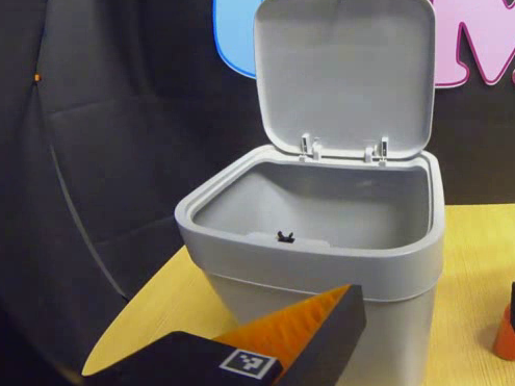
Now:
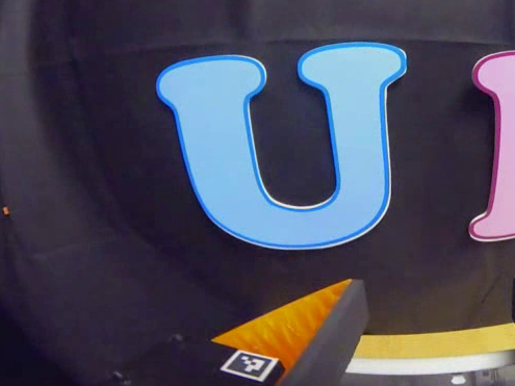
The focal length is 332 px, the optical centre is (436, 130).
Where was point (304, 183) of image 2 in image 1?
hidden
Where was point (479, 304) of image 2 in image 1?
hidden
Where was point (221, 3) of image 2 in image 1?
out of view
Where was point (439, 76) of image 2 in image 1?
out of view
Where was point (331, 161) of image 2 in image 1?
hidden
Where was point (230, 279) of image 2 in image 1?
[223, 114]
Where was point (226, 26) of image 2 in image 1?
out of view
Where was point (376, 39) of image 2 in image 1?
out of view
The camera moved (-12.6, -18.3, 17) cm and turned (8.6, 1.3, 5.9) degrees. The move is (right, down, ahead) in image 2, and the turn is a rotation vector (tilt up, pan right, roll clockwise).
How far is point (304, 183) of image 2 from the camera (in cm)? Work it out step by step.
In image 1: hidden, so can't triangulate
Estimated depth: about 39.9 cm
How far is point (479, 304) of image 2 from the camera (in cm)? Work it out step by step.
In image 1: hidden, so can't triangulate
Estimated depth: about 51.9 cm
